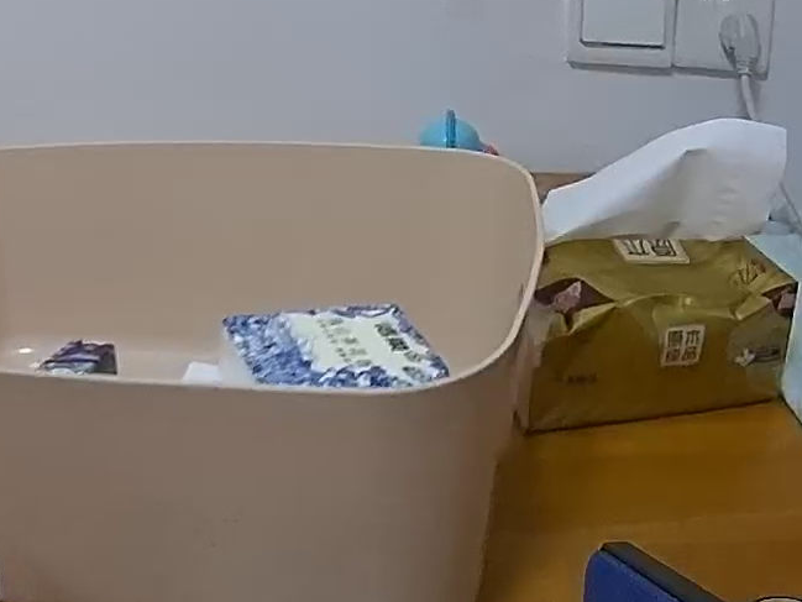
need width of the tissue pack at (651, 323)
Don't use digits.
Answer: Eight centimetres
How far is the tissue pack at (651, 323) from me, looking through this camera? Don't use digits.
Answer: Thirty-eight centimetres
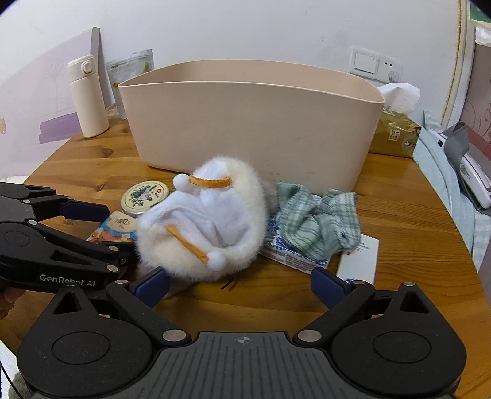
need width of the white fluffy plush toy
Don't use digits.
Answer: Nine centimetres
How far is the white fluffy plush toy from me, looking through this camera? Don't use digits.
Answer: Fifteen centimetres
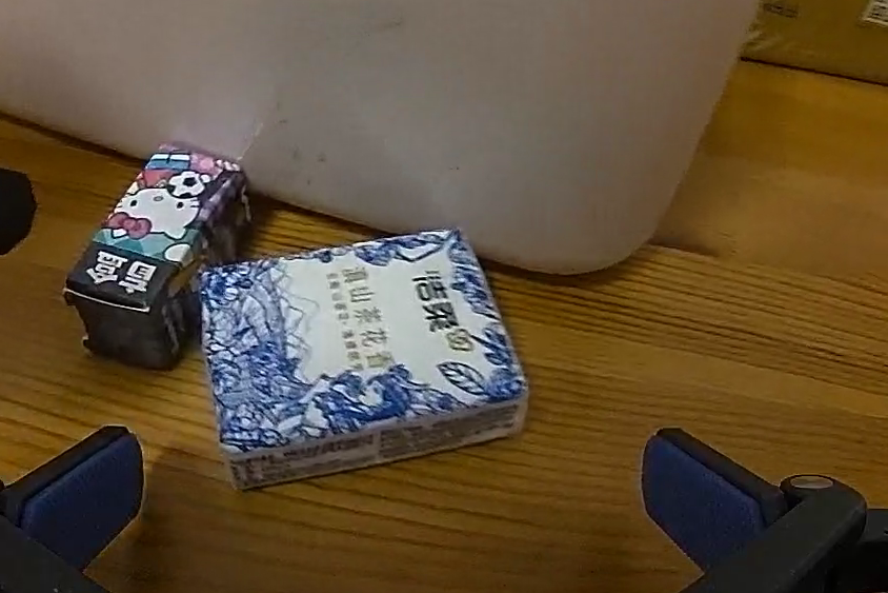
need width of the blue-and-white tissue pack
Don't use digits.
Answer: Six centimetres
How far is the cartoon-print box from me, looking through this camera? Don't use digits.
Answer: Eighteen centimetres
